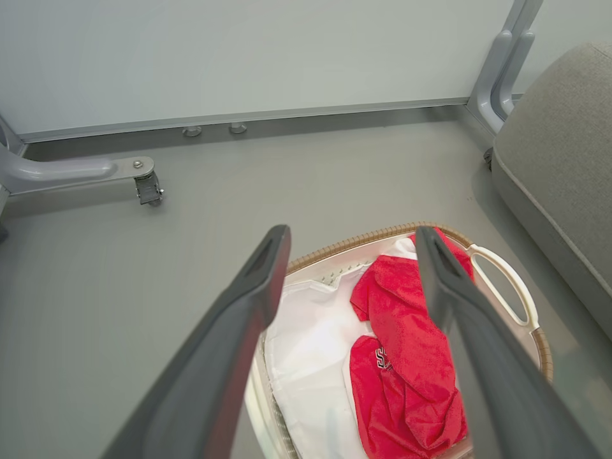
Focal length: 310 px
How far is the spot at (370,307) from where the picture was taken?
Roughly 40.6 cm.
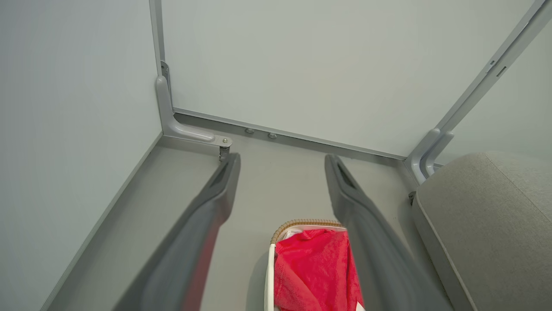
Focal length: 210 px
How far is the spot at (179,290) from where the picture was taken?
Roughly 5.3 cm.
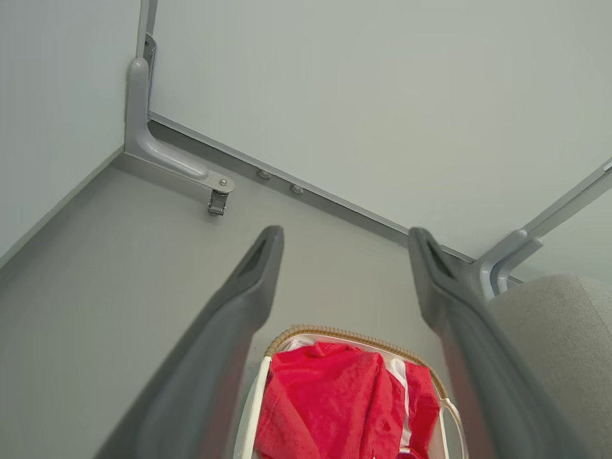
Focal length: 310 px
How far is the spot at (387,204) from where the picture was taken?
Roughly 77.6 cm.
